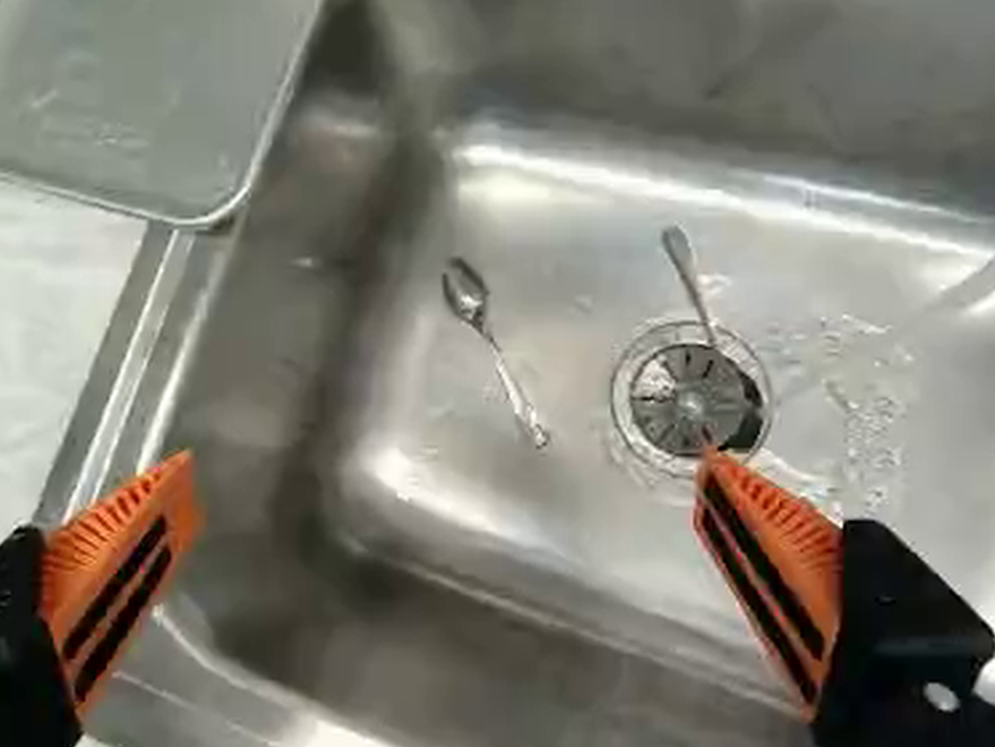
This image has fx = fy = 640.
Compute the norm of the vector from the round drain @ (686,396) to the spoon @ (465,289). [mm] Number only. Answer: 189
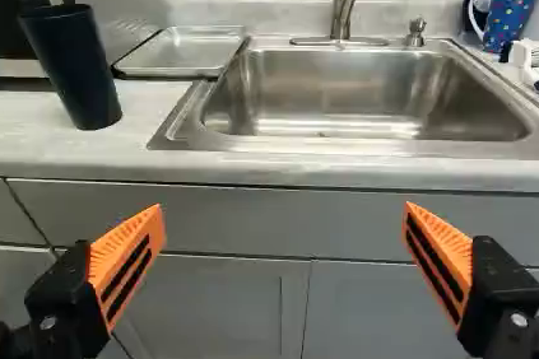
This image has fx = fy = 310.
Compute the norm of the vector from the dark cup @ (63,36) to the shallow metal tray @ (180,51). [mm] Number only. Answer: 389
